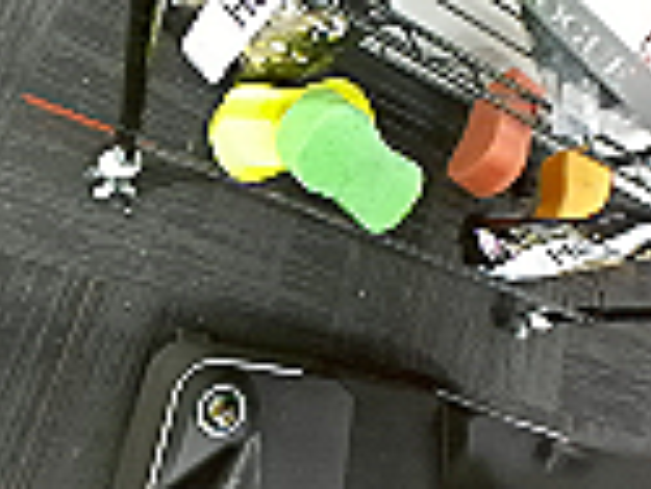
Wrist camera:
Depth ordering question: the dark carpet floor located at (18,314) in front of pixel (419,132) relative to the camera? Yes.
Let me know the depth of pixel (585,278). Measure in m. About 1.228 m.
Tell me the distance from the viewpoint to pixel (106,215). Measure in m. About 0.767 m.
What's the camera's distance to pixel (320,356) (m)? About 0.885 m.
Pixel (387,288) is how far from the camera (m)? About 0.977 m.
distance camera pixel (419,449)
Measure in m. About 0.674 m.
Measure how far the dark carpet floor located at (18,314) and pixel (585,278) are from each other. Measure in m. About 1.264 m.
